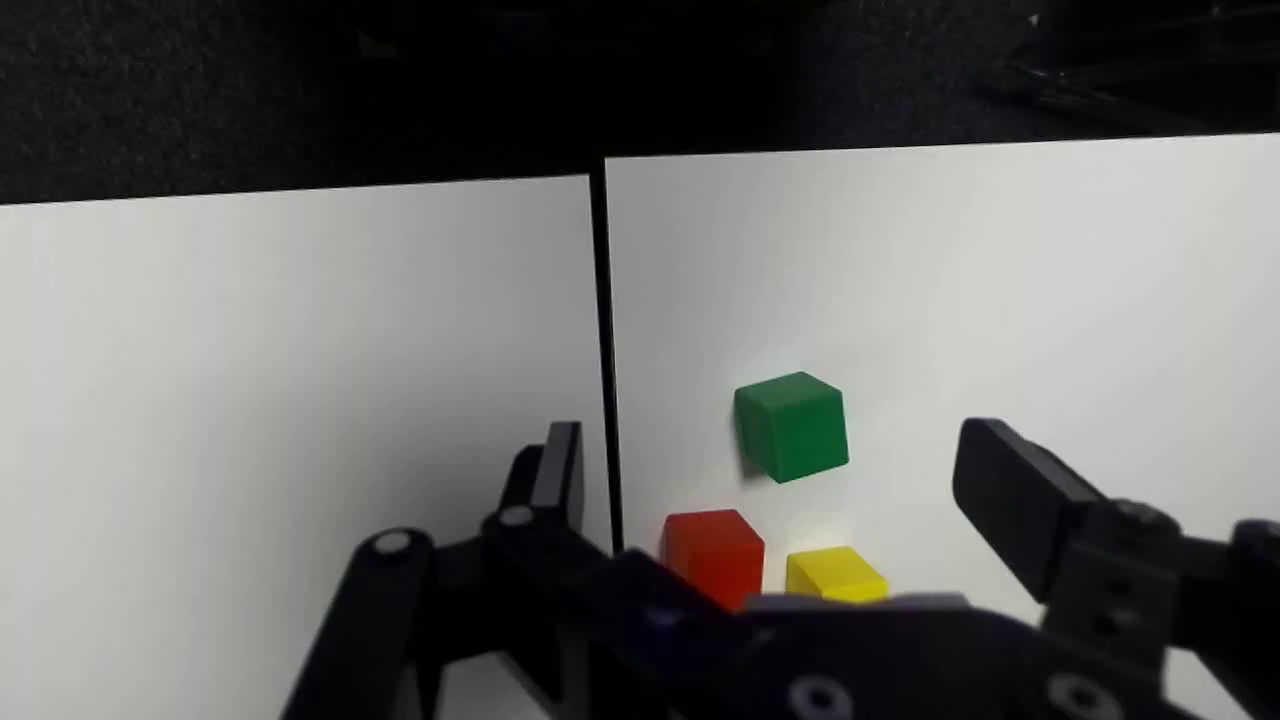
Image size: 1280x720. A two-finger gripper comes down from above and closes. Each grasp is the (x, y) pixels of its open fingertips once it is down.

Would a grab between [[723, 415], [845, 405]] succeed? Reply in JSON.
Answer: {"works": true}

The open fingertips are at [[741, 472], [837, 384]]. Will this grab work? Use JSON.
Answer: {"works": true}

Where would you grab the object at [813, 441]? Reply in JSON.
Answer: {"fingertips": [[722, 430], [847, 409]]}

